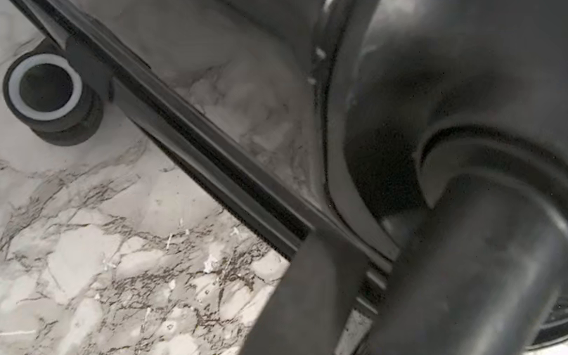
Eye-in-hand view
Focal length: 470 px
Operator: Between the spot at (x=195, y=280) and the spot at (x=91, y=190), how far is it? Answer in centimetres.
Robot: Roughly 10.2 centimetres in a straight line.
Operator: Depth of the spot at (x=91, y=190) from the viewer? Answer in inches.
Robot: Roughly 14.5 inches.
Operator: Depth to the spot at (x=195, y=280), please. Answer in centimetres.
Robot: Around 35.3 centimetres.
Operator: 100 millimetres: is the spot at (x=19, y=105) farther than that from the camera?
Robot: yep
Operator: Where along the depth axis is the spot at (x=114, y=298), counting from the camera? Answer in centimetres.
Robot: The camera is 34.8 centimetres from the spot at (x=114, y=298).
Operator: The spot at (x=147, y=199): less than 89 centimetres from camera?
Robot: yep
